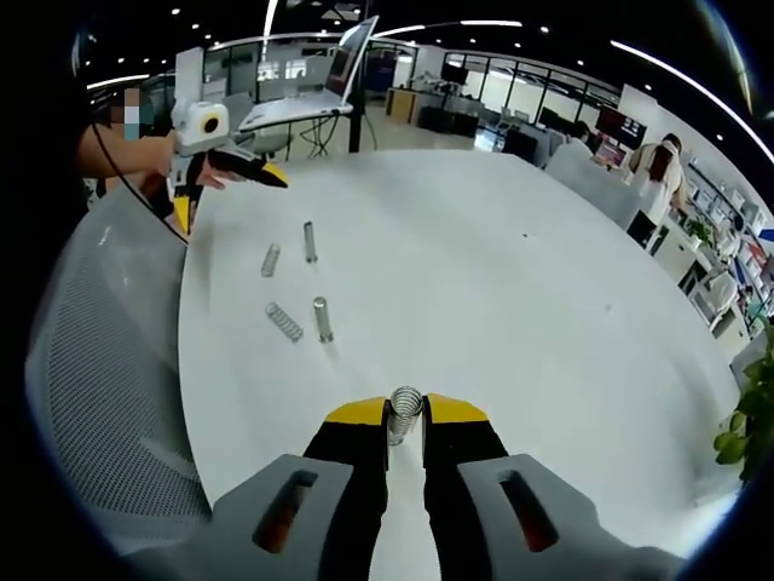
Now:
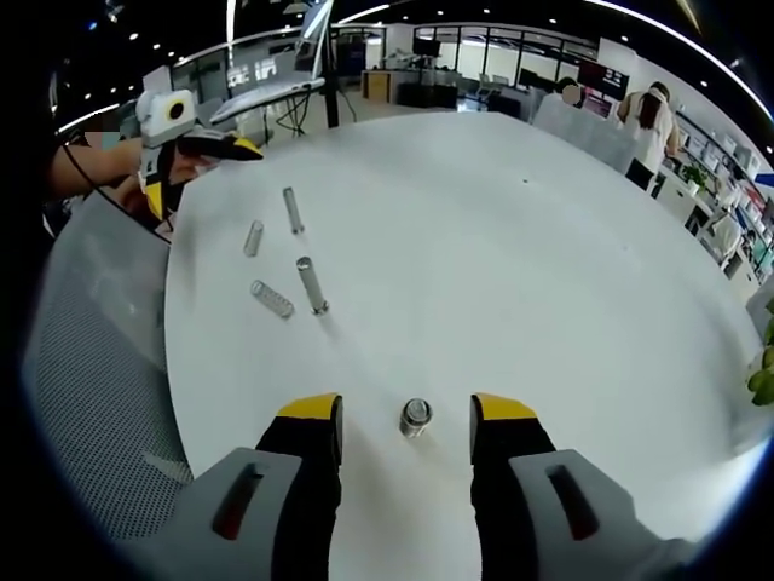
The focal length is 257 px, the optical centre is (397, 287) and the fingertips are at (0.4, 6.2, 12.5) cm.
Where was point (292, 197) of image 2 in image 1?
[310, 231]
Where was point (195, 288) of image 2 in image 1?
[209, 294]
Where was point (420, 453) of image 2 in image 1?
[401, 465]
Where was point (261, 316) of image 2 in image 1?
[272, 337]
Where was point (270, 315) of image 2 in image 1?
[280, 336]
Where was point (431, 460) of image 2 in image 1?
[407, 471]
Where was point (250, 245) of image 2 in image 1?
[268, 265]
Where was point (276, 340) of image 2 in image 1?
[285, 359]
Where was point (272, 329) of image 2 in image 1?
[281, 352]
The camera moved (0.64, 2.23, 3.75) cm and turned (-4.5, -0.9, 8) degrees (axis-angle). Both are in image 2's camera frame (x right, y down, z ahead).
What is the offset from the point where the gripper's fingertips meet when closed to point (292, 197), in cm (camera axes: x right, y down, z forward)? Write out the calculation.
In image 1: (310, 231)
Lens distortion: too large to triangulate
Depth ≈ 25.2 cm
Right of the camera ≈ -11.5 cm
Down from the camera ≈ -9.8 cm
Offset = (right, down, depth) - fingertips = (-11.5, -9.8, 25.2) - (0.4, 6.2, 12.5) = (-11.9, -16.0, 12.7) cm
Would closing now pinch that exact spot? no
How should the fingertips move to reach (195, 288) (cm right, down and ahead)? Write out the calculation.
In image 1: (209, 294)
Lens distortion: too large to triangulate
Depth ≈ 23.0 cm
Right of the camera ≈ -23.5 cm
Down from the camera ≈ 0.2 cm
Offset = (right, down, depth) - fingertips = (-23.5, 0.2, 23.0) - (0.4, 6.2, 12.5) = (-23.9, -6.0, 10.5) cm
Would closing now pinch that exact spot? no
